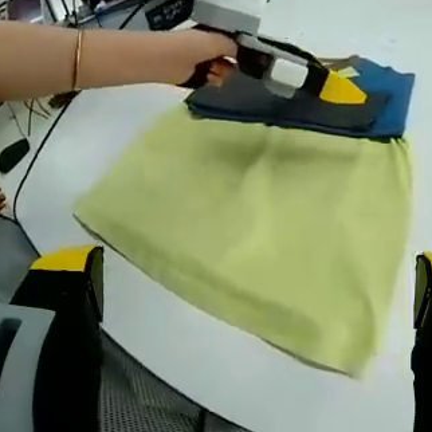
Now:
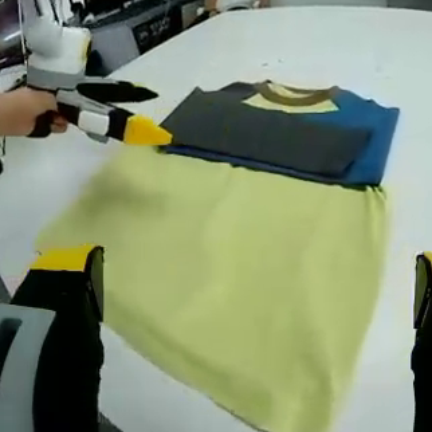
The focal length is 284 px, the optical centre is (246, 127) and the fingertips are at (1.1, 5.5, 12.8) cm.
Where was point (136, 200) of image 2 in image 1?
[175, 159]
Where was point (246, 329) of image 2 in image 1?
[289, 267]
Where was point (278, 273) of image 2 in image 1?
[316, 215]
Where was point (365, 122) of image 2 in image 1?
[385, 86]
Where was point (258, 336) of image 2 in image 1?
[301, 273]
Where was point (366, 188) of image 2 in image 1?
[390, 140]
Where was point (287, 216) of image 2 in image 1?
[321, 165]
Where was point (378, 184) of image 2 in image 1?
[401, 136]
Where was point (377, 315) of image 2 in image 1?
[408, 255]
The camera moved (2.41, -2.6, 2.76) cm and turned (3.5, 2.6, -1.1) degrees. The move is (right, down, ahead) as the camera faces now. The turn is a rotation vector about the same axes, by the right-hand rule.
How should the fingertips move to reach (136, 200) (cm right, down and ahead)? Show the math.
In image 1: (175, 159)
Lens distortion: too large to triangulate
Depth ≈ 30.6 cm
Right of the camera ≈ -12.9 cm
Down from the camera ≈ 8.6 cm
From the fingertips = (right, down, depth) − fingertips = (-12.9, 8.6, 30.6) − (1.1, 5.5, 12.8) = (-14.0, 3.1, 17.8) cm
Between the fingers? no
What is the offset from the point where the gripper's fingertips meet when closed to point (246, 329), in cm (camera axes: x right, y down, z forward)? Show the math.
In image 1: (289, 267)
Lens distortion: too large to triangulate
Depth ≈ 16.9 cm
Right of the camera ≈ 0.0 cm
Down from the camera ≈ 14.8 cm
From the fingertips = (right, down, depth) − fingertips = (0.0, 14.8, 16.9) − (1.1, 5.5, 12.8) = (-1.1, 9.3, 4.1) cm
Between the fingers? no
